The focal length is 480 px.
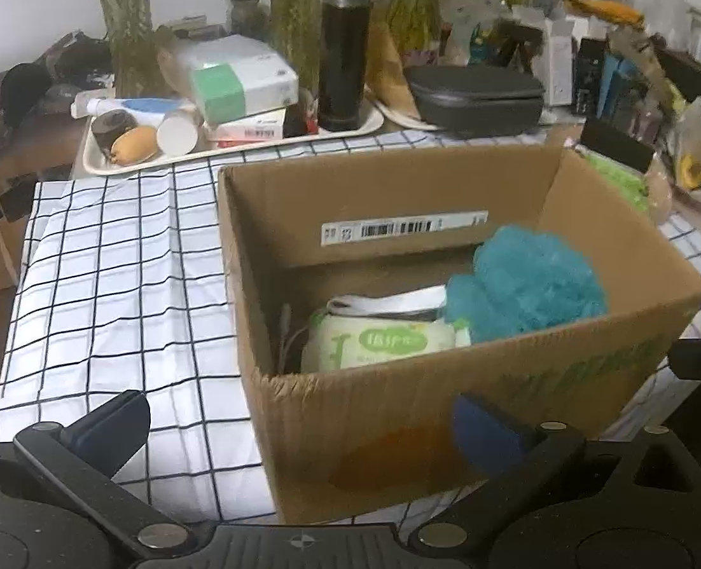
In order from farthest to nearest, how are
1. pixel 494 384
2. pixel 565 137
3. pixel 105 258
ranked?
pixel 565 137, pixel 105 258, pixel 494 384

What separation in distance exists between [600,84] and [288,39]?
551 mm

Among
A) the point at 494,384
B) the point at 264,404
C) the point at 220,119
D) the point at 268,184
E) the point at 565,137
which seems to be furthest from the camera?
the point at 565,137

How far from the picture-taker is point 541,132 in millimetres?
712

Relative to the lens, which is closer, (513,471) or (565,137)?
(513,471)

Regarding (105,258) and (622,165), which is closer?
(105,258)

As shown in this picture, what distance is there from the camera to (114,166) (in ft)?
1.800

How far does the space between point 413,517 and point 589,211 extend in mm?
245

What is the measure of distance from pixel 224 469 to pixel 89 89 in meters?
0.799

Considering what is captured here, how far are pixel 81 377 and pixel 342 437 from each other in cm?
25.8

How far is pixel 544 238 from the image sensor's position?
298 millimetres

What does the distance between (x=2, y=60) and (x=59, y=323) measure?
1.028 metres

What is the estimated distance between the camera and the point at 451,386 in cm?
19.0

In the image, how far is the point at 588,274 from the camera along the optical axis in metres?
0.276

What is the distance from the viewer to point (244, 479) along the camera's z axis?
0.297m

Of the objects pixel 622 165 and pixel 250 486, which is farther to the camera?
pixel 622 165

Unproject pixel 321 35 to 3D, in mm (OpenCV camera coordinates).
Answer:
(-32, -333, 571)

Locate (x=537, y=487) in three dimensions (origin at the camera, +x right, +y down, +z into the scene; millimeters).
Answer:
(34, 36, 74)

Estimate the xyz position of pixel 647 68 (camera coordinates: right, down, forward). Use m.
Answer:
(0.483, -0.338, 0.586)

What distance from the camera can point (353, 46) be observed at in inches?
22.37

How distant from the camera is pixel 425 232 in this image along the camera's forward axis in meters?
0.338

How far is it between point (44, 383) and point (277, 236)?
0.775ft

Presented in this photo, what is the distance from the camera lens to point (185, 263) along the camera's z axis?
44.6 centimetres
